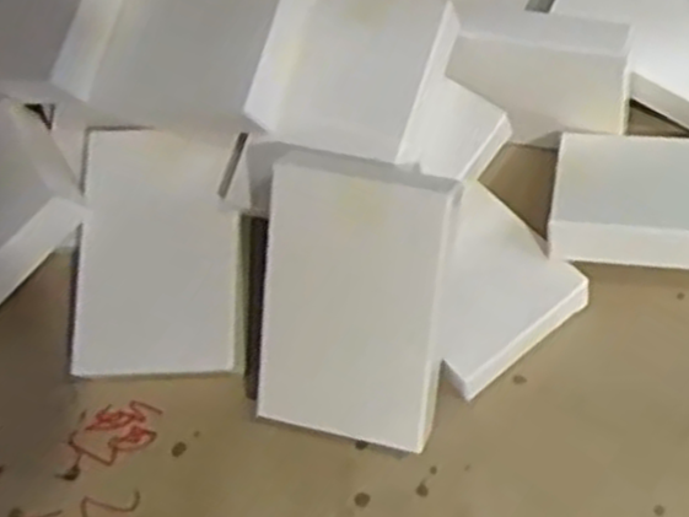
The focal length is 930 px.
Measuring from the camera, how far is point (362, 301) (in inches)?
14.73

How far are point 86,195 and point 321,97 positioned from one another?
11.6cm

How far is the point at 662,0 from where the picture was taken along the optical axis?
0.445m

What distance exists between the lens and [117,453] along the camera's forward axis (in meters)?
0.420

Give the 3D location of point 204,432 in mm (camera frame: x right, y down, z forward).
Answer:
(-59, 75, 416)

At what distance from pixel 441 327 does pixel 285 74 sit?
12.8 cm

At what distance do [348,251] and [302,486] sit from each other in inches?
3.98

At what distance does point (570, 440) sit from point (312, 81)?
0.628 ft

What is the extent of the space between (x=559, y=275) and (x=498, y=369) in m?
0.049

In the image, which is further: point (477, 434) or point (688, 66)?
point (688, 66)

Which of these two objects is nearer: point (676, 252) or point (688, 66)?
point (676, 252)

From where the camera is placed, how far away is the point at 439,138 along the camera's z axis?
0.400 meters

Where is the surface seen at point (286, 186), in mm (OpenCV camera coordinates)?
(-21, -28, 364)

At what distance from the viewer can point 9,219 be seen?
43.0 cm

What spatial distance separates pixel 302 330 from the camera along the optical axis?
0.383 m

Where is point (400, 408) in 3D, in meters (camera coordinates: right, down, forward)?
(0.024, 0.060, 0.378)

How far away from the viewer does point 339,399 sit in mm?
388

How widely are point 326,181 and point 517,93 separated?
0.125m

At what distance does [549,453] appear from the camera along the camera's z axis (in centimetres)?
38.3

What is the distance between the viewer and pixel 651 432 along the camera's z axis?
37.8 centimetres
